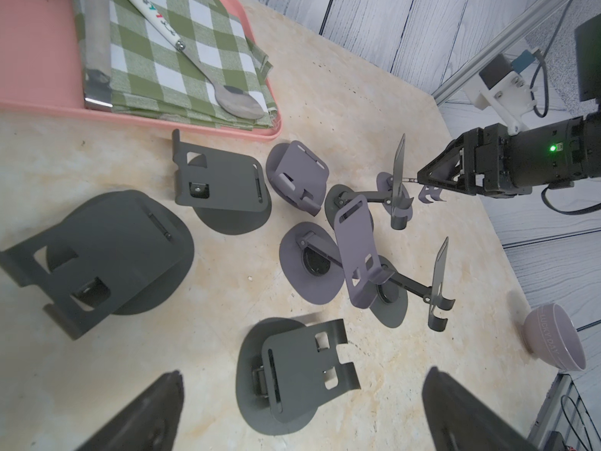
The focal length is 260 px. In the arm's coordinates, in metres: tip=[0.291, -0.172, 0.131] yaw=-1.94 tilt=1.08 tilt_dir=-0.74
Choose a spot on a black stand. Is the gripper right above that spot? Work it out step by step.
Black stand: pixel (117, 261)
Spot straight below the gripper: (203, 382)
Error right in the picture ≈ -0.070 m
Error up in the picture ≈ 0.062 m
Picture right, in the arm's axes = (cos(yaw), sin(yaw)) = (cos(-1.94), sin(-1.94)) = (-0.361, -0.933)
Picture up, in the arm's axes = (-sin(yaw), cos(yaw)) = (0.933, -0.361)
Move = error right × picture right + error up × picture up = -0.070 × (-0.361, -0.933) + 0.062 × (0.933, -0.361) = (0.083, 0.043) m
Goal = tip + move = (0.291, -0.172) + (0.083, 0.043) = (0.374, -0.129) m
Distance to move = √(0.083² + 0.043²) = 0.093 m
Lined up (within 0.02 m)? 0.093 ≥ 0.02, so no
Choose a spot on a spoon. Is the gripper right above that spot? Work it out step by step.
Spoon: pixel (235, 102)
Spot straight below the gripper: (203, 382)
Error right in the picture ≈ -0.014 m (as if seen from straight overhead; perspective puts the point's pixel right of the landing spot)
Error up in the picture ≈ 0.237 m
Picture right, in the arm's axes = (cos(yaw), sin(yaw)) = (cos(-1.94), sin(-1.94)) = (-0.361, -0.933)
Picture up, in the arm's axes = (-sin(yaw), cos(yaw)) = (0.933, -0.361)
Move = error right × picture right + error up × picture up = -0.014 × (-0.361, -0.933) + 0.237 × (0.933, -0.361) = (0.226, -0.072) m
Goal = tip + move = (0.291, -0.172) + (0.226, -0.072) = (0.517, -0.244) m
Distance to move = √(0.226² + (-0.072)²) = 0.237 m
Lined up (within 0.02 m)? 0.237 ≥ 0.02, so no
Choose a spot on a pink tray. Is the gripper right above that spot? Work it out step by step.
Pink tray: pixel (0, 55)
Spot straight below the gripper: (203, 382)
Error right in the picture ≈ -0.171 m
Error up in the picture ≈ 0.185 m
Picture right, in the arm's axes = (cos(yaw), sin(yaw)) = (cos(-1.94), sin(-1.94)) = (-0.361, -0.933)
Picture up, in the arm's axes = (-sin(yaw), cos(yaw)) = (0.933, -0.361)
Move = error right × picture right + error up × picture up = -0.171 × (-0.361, -0.933) + 0.185 × (0.933, -0.361) = (0.234, 0.093) m
Goal = tip + move = (0.291, -0.172) + (0.234, 0.093) = (0.525, -0.079) m
Distance to move = √(0.234² + 0.093²) = 0.252 m
Lined up (within 0.02 m)? 0.252 ≥ 0.02, so no
